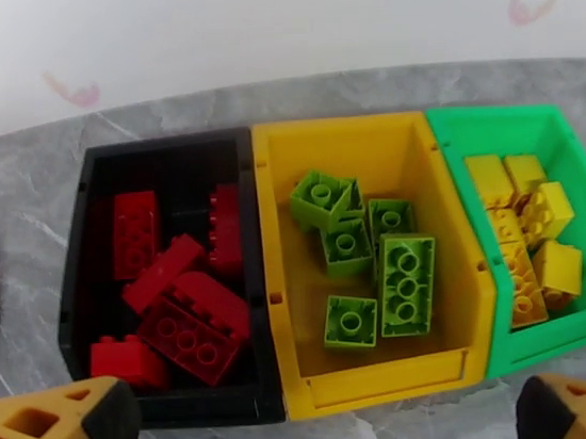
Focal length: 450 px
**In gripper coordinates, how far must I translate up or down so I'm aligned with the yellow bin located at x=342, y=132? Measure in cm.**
down by 2.2 centimeters

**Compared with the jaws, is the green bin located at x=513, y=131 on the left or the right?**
right

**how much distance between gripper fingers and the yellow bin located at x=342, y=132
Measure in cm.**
22.7 centimeters

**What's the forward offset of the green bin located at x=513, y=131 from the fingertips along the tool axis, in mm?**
254 millimeters

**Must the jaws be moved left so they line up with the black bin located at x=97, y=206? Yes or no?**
yes

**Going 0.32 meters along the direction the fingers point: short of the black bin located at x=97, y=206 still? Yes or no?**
no

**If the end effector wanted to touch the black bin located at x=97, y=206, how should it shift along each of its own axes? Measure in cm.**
left by 15.6 centimeters, then down by 5.1 centimeters, then forward by 17.7 centimeters

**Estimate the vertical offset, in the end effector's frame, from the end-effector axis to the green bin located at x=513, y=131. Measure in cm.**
down by 2.9 centimeters

